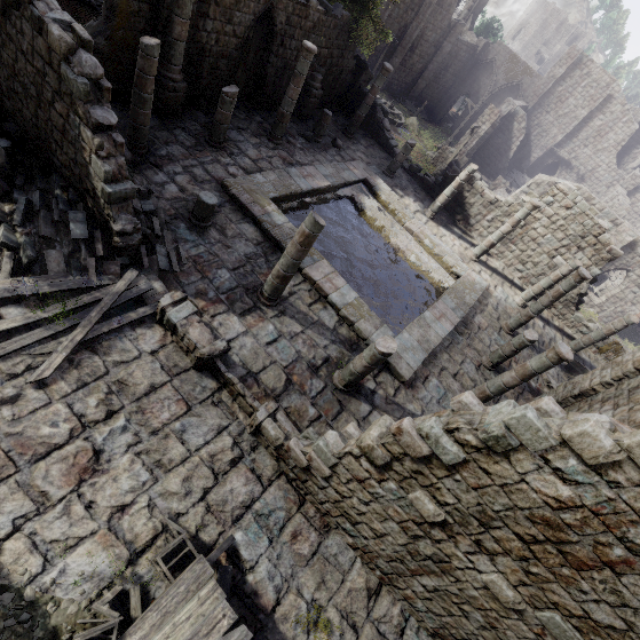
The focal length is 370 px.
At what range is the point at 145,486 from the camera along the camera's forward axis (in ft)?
22.7

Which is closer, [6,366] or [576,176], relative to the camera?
[6,366]

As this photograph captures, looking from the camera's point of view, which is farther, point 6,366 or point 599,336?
point 599,336

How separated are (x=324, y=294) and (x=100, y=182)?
23.1 feet

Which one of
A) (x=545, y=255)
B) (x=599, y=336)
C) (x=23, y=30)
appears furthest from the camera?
(x=545, y=255)

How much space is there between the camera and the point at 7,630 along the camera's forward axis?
196 inches

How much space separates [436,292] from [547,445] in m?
13.3

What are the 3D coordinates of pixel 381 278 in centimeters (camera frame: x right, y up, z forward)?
(259, 172, 1580)

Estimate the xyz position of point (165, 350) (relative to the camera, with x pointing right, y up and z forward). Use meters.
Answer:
(-3.76, -0.76, 8.71)

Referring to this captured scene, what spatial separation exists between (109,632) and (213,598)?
1.70 m

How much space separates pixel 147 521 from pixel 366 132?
24.6m

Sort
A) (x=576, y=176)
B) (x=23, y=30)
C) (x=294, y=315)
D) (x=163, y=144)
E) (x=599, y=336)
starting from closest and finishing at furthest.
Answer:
(x=23, y=30), (x=294, y=315), (x=163, y=144), (x=599, y=336), (x=576, y=176)

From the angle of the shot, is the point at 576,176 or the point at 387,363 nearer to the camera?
the point at 387,363

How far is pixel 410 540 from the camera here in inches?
272

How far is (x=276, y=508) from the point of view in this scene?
791 centimetres

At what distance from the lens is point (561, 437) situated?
4514 mm

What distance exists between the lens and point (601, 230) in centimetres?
1949

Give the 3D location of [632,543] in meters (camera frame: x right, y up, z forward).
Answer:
(3.74, -2.68, 4.43)

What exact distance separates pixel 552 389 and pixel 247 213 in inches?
547

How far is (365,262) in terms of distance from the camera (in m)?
15.9

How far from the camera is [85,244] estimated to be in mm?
8752

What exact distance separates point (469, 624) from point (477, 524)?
2.84 m

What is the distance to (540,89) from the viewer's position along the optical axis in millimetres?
43344
